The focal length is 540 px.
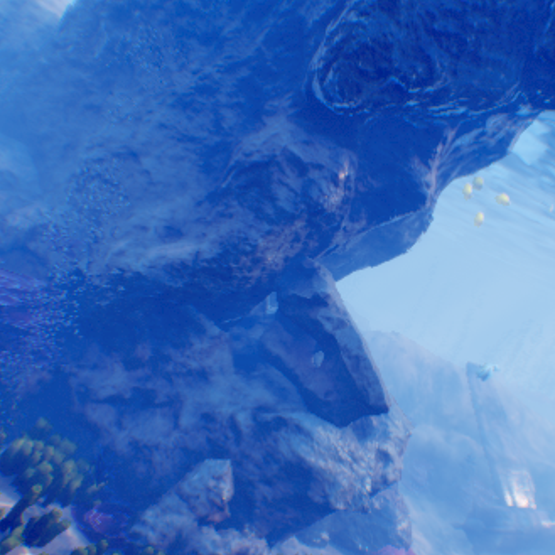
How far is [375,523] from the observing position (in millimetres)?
12046

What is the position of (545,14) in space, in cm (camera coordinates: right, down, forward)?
(397, -388, 758)

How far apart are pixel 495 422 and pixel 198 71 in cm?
1634

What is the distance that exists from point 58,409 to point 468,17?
960 centimetres

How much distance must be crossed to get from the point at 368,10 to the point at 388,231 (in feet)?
20.1

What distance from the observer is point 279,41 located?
34.1 ft

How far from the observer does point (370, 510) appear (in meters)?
12.1

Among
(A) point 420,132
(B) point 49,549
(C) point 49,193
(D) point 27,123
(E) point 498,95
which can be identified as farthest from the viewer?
(D) point 27,123

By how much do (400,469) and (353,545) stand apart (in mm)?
2195

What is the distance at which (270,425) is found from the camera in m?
9.64

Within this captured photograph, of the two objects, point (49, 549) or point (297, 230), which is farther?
point (297, 230)

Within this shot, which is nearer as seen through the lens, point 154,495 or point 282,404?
point 154,495

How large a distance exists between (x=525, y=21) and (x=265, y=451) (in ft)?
26.7

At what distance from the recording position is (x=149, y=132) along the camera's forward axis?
11.7 meters

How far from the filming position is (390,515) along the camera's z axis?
479 inches

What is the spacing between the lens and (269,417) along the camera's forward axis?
9755 millimetres

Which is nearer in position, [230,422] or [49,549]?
[49,549]

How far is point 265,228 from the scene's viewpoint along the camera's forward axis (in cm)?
954

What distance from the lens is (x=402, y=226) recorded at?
13.0 meters

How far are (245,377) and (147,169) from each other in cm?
461

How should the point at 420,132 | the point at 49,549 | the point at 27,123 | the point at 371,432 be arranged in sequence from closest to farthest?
the point at 49,549, the point at 420,132, the point at 371,432, the point at 27,123

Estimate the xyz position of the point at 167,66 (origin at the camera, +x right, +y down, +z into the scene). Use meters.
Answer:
(-2.10, -4.26, 11.72)

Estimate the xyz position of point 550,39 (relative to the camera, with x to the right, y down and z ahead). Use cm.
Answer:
(400, -347, 747)
